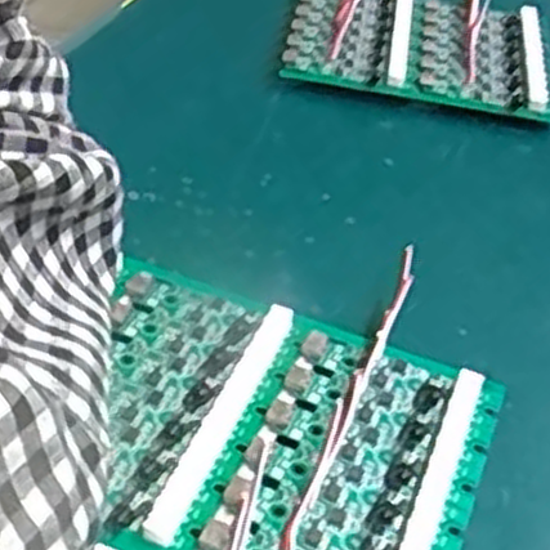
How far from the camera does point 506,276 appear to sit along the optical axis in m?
0.372

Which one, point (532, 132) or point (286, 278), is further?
point (532, 132)

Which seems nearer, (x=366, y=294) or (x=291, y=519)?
(x=291, y=519)

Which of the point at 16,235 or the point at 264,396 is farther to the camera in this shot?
the point at 264,396

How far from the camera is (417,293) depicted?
358mm

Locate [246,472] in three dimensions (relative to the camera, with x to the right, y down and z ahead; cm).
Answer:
(-0.8, 5.6, 28.3)

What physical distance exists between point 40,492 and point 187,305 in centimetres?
13.0

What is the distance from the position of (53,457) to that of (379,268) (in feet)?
0.579

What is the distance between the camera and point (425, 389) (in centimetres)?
31.3

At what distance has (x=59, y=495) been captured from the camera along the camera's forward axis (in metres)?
0.216

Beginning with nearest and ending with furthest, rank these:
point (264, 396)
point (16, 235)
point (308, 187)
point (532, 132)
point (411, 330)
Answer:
point (16, 235) < point (264, 396) < point (411, 330) < point (308, 187) < point (532, 132)

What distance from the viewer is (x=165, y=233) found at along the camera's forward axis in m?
0.370

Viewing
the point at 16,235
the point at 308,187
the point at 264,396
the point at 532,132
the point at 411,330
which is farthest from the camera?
the point at 532,132

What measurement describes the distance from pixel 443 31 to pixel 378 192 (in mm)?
133

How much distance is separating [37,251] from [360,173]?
0.168 m

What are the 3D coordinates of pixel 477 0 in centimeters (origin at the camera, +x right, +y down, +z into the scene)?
(10.1, -13.8, 50.7)

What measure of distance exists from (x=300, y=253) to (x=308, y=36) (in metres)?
0.148

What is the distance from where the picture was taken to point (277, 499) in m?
0.278

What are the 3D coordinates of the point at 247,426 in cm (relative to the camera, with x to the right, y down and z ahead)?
(-0.8, 4.5, 29.7)

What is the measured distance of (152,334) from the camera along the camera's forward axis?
32.3cm

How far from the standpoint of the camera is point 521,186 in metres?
0.429

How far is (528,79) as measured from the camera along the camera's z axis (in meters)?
0.457

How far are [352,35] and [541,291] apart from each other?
17.8cm
